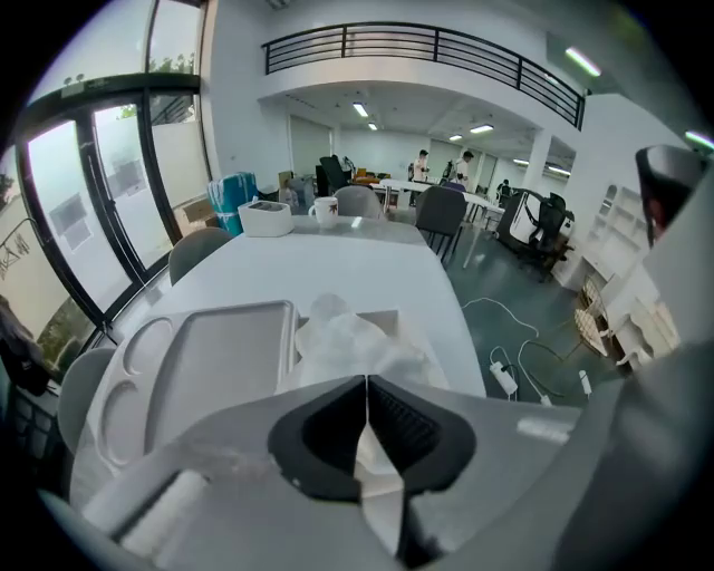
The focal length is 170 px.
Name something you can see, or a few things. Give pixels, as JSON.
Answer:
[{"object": "box", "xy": [222, 350]}]

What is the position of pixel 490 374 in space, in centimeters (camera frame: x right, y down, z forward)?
(82.2, 53.7, 86.8)

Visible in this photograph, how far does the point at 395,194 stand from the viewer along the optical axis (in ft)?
9.404

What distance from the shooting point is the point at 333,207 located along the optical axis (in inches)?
19.67

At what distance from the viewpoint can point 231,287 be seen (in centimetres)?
30.7

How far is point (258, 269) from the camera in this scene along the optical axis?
35.6 centimetres

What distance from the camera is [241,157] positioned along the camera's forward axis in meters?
2.067

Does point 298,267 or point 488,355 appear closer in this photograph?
point 298,267

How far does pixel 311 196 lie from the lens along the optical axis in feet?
12.722

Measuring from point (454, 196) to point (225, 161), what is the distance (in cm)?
324.5

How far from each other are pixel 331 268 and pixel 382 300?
141mm

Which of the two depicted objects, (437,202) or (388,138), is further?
(388,138)

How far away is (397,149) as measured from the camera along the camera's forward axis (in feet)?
14.980

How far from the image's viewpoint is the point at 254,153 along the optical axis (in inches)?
90.17

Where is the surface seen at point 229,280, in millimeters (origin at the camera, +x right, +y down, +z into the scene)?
(-303, -24, 324)

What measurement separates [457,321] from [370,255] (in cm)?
24.8

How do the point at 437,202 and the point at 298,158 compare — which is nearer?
the point at 437,202

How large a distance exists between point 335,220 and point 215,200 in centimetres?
201.7
